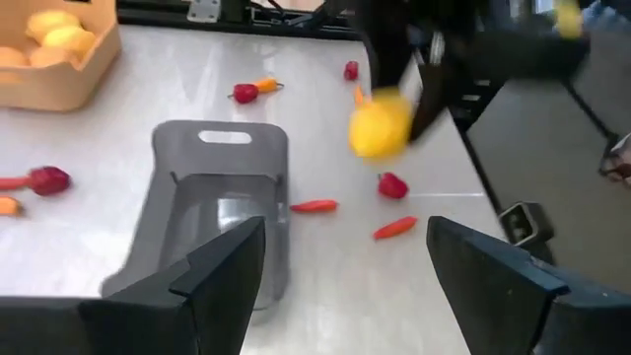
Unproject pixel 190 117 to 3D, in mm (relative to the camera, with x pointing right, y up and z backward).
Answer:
(-180, 89, -450)

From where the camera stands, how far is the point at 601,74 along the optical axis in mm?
2417

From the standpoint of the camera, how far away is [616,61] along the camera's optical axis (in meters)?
2.553

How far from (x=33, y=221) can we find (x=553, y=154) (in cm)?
225.8

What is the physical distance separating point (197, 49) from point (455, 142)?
0.452 metres

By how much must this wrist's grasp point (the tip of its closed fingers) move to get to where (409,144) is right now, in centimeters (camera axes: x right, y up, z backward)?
(6.1, 4.7, -13.7)

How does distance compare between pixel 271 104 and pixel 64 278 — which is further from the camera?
pixel 271 104

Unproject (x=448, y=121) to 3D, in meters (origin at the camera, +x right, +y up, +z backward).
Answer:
(0.206, 0.094, -0.504)

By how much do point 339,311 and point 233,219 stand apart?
0.500 ft

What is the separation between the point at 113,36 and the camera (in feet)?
1.585

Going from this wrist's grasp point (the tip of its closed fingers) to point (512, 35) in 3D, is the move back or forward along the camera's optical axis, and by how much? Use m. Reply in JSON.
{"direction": "forward", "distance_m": 0.036}

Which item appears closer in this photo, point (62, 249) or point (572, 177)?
point (62, 249)

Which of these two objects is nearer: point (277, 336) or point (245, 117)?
point (277, 336)

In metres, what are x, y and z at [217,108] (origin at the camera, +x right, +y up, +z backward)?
(-0.147, 0.106, -0.467)

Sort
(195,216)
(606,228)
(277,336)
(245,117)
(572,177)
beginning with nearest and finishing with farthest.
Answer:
(277,336) → (195,216) → (245,117) → (606,228) → (572,177)

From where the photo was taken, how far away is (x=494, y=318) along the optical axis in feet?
0.242

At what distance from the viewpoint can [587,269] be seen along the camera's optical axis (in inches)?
55.51

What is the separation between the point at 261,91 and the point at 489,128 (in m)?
1.804

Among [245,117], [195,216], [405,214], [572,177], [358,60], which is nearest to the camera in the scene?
[195,216]

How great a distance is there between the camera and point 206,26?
1.886ft

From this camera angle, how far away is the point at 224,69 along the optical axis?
52.1 cm

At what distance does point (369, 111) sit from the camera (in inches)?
9.39

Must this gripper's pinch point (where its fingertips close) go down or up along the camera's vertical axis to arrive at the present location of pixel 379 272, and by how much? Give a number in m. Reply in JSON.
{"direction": "down", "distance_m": 0.080}

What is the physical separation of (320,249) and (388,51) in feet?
0.700

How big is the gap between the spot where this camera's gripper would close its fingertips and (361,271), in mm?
252

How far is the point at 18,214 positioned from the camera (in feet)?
1.105

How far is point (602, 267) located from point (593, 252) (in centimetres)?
7.1
